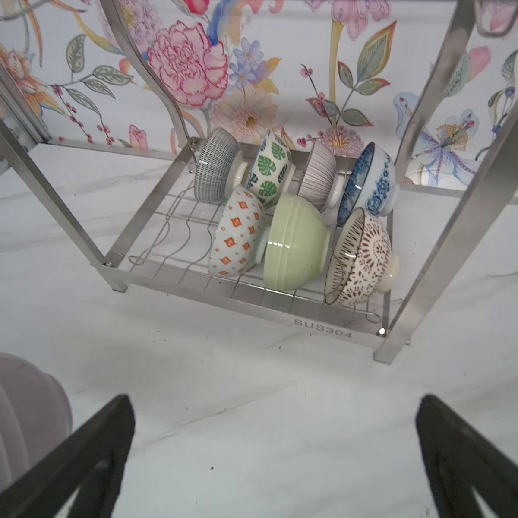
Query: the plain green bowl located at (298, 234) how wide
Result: Around 0.068 metres.
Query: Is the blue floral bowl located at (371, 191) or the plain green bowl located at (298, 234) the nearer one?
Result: The plain green bowl.
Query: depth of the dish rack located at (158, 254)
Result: Around 0.472 metres.
